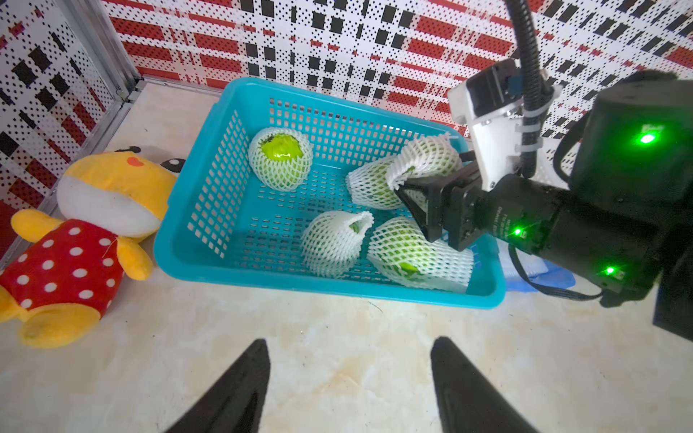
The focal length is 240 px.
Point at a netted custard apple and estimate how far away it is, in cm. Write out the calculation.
Position in the image: (378, 180)
Edges: (371, 162), (375, 208)
Size in the image = √((375 - 371)² + (208 - 162)²) = 46 px
Real size ≈ 6.6 cm
Depth = focal length × real size / size in the image = 240 × 6.6 / 46 = 34.4 cm
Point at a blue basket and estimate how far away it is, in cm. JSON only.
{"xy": [337, 287], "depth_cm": 22.3}
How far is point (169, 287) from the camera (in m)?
0.284
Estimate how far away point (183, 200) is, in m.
0.228
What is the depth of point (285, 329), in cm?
29.2
